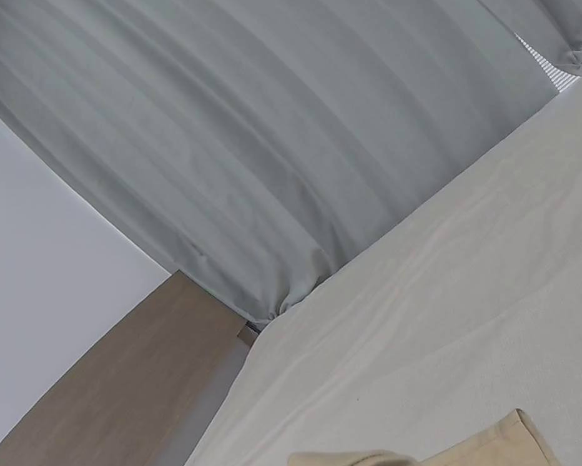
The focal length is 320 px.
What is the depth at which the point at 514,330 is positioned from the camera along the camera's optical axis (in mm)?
284

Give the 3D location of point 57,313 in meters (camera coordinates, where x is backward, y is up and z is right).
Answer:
(-1.021, -0.252, -0.865)

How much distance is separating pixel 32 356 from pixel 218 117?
3.346 feet

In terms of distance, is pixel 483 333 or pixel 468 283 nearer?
pixel 483 333

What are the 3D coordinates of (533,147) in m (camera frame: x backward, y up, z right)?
(-0.602, 0.211, 0.515)

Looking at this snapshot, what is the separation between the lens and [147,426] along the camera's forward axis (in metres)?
0.877

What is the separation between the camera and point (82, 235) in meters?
1.319

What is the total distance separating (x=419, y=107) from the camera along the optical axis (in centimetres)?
90.3

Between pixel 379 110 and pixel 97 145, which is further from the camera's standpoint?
pixel 97 145

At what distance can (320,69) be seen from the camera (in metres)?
0.945

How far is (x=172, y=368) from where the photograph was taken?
3.533ft

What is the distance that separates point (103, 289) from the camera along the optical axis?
1.205 m

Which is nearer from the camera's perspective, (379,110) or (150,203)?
(379,110)

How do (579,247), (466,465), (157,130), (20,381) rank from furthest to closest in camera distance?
(157,130), (20,381), (579,247), (466,465)

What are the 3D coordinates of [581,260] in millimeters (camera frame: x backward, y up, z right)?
(-272, -13, 311)

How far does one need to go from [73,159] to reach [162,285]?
71.8cm

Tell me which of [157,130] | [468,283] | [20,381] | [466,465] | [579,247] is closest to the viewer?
[466,465]

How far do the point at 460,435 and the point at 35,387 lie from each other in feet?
3.847

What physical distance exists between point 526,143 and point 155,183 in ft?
4.162

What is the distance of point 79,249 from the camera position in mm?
1267

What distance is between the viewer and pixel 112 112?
1220 mm

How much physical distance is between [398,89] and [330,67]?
0.206 meters

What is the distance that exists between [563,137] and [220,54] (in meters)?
0.970
